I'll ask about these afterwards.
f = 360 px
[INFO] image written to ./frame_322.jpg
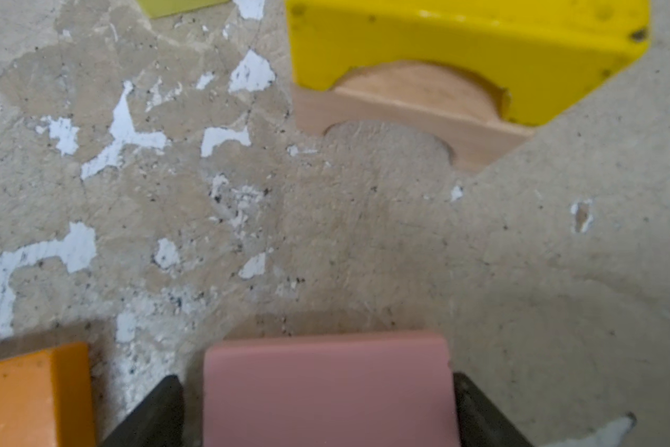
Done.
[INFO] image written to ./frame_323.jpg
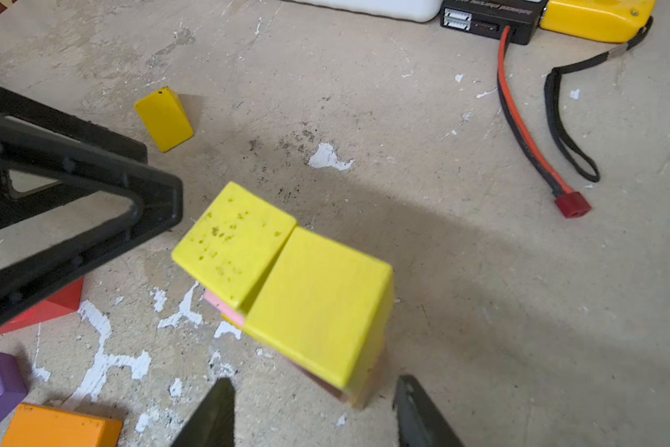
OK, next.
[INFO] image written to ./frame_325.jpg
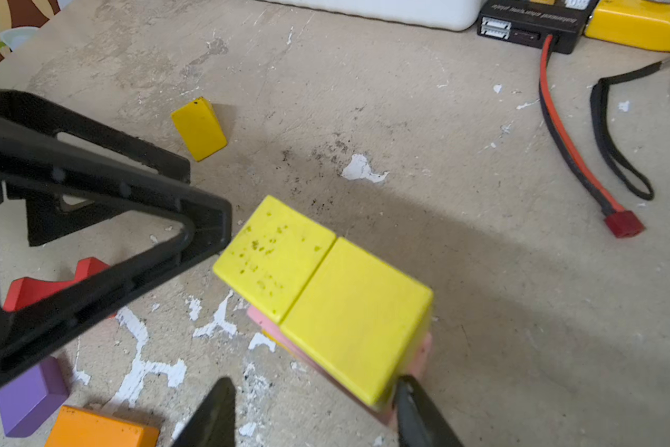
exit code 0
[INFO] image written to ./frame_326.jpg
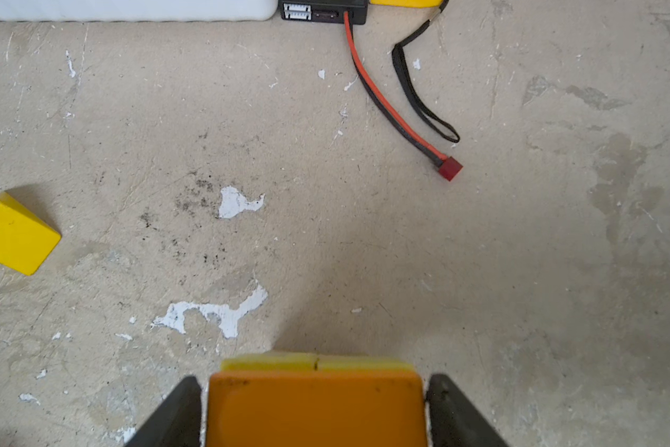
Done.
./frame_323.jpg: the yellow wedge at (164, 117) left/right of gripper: left
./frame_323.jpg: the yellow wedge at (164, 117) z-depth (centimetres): 28.2
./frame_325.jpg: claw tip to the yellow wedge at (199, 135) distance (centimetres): 23.4
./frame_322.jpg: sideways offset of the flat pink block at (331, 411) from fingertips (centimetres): right by 0.5
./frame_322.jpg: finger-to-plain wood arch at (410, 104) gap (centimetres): 7.5
